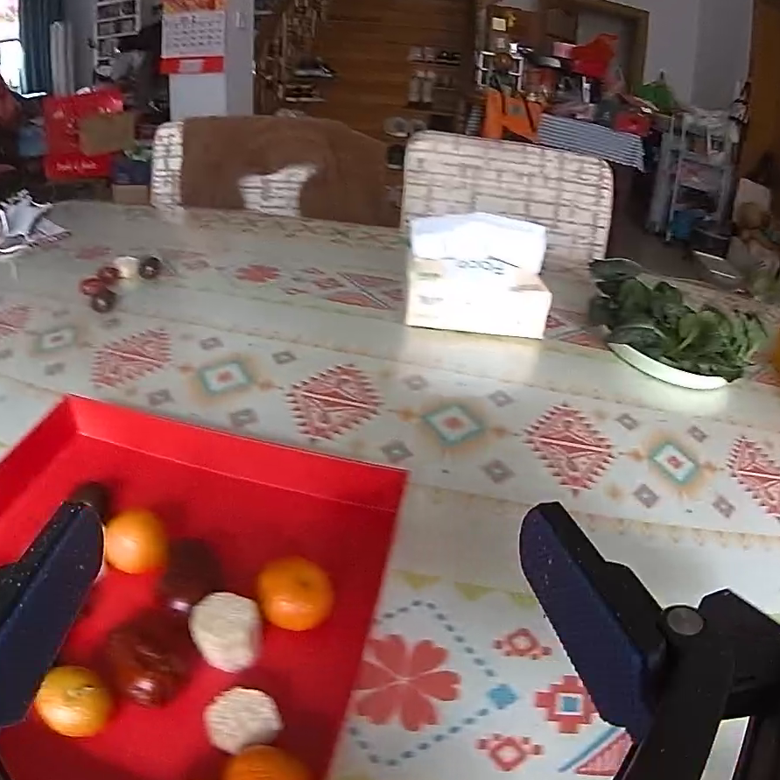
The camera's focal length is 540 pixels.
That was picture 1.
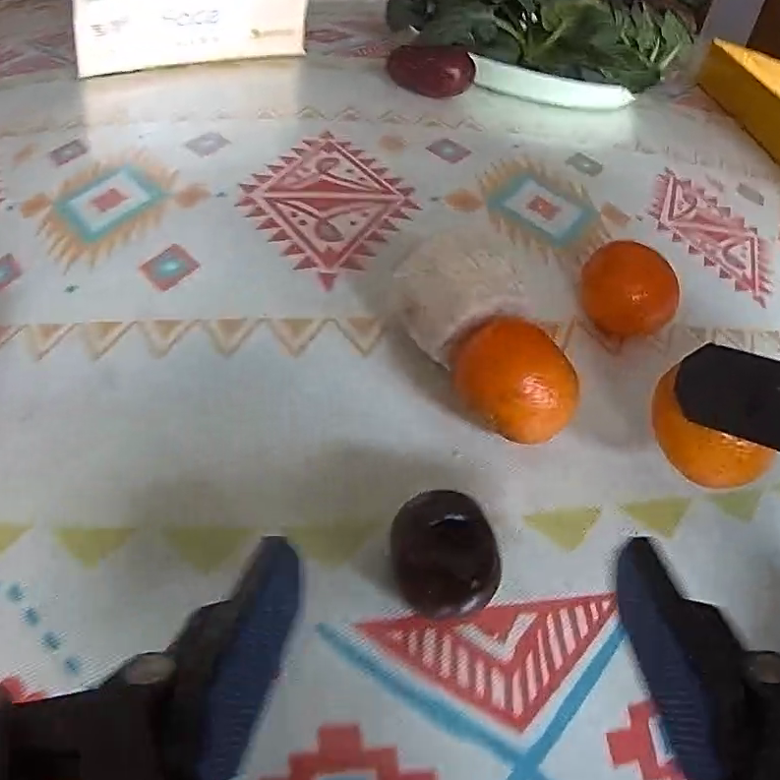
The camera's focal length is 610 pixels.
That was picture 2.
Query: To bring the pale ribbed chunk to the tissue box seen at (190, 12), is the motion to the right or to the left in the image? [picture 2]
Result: left
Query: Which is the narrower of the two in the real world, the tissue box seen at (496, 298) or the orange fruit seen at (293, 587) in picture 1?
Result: orange fruit
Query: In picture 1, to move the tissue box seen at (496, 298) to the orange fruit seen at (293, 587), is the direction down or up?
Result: down
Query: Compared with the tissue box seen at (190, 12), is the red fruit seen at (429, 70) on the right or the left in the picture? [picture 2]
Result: right
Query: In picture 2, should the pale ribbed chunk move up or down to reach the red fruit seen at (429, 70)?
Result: up
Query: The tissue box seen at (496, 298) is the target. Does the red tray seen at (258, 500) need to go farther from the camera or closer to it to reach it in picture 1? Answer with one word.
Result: farther
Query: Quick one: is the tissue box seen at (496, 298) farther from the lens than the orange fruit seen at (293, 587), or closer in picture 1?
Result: farther
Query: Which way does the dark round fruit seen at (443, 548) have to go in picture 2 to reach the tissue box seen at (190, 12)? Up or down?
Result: up
